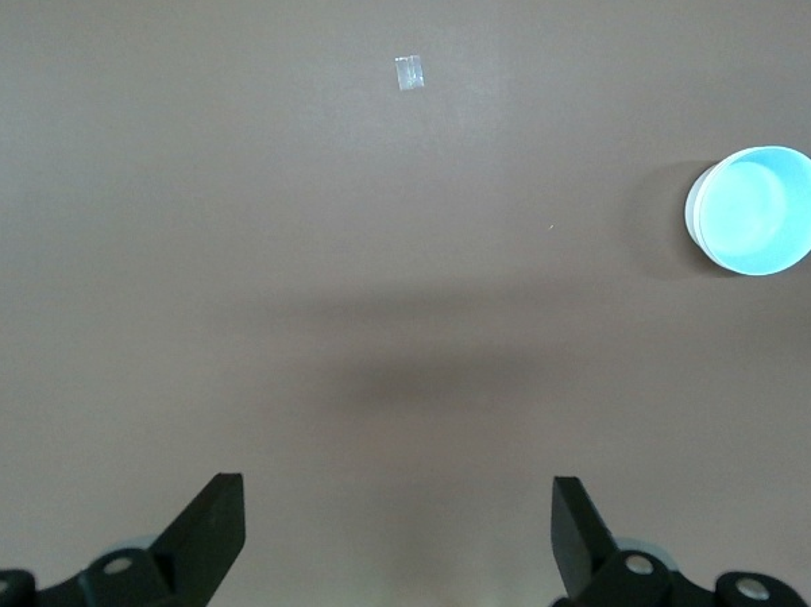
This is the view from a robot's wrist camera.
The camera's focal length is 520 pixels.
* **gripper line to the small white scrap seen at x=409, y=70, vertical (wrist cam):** 0.24 m up
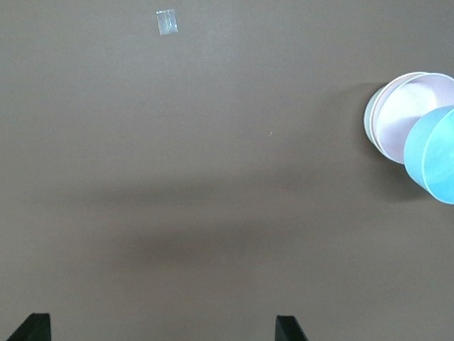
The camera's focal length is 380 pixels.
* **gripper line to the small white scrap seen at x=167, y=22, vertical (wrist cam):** 0.24 m up
